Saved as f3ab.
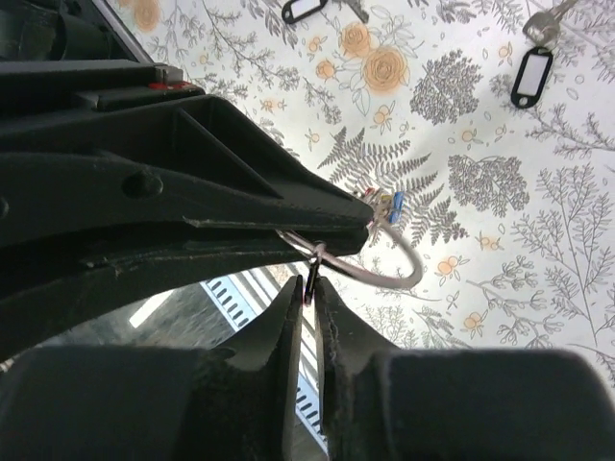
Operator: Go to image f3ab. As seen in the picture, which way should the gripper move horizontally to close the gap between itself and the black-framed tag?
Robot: Right
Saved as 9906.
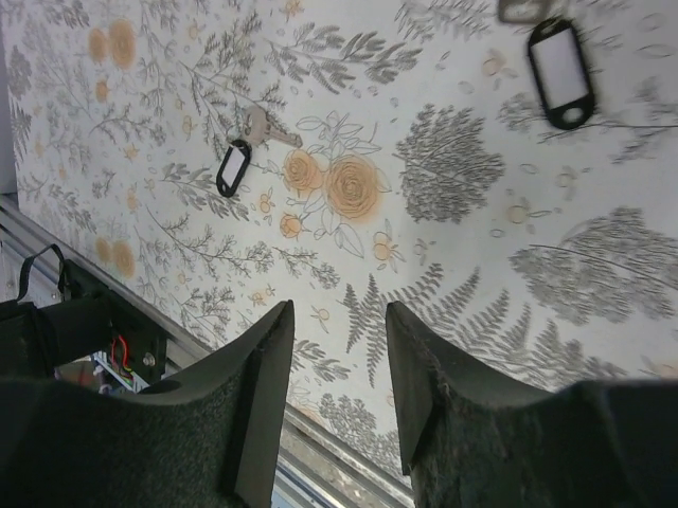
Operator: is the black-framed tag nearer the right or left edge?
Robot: Left
